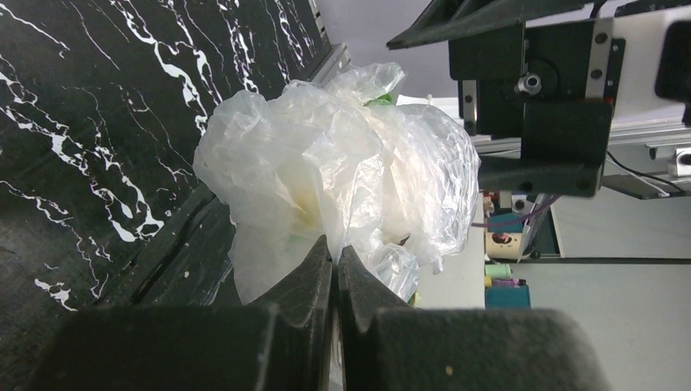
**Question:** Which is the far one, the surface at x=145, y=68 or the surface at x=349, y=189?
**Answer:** The surface at x=145, y=68

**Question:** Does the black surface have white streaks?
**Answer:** Yes, white marble-like streaks.

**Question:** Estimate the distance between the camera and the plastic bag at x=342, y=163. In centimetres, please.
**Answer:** 13.7 cm

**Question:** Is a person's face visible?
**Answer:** No, there is no face in view.

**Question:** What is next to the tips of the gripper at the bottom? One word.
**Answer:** Bag

